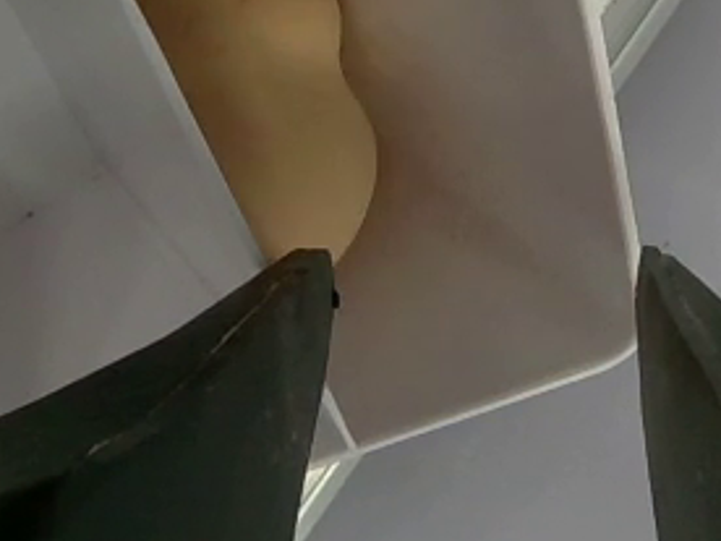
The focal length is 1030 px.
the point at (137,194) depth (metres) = 0.237
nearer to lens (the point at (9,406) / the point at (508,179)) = point at (508,179)
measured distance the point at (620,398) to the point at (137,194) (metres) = 0.178
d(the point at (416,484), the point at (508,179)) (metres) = 0.221
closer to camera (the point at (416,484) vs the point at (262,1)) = point at (262,1)
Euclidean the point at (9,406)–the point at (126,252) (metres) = 0.042
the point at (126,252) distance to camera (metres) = 0.229
